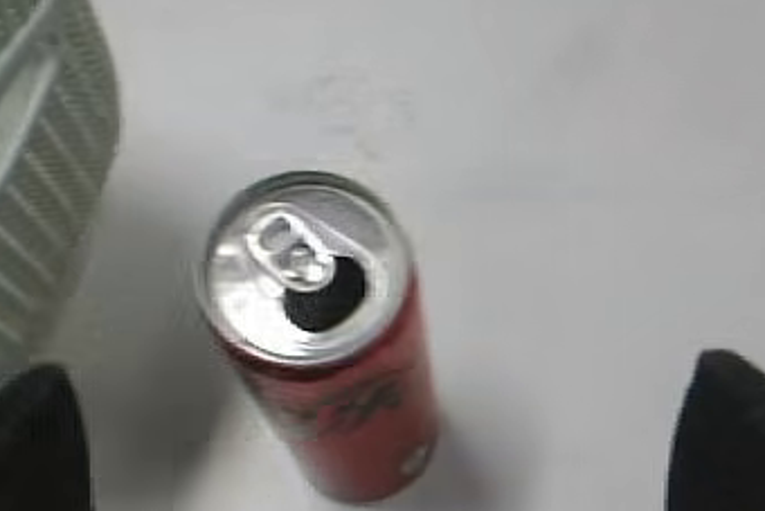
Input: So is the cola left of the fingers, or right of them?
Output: Left
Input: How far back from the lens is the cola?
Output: 10 inches
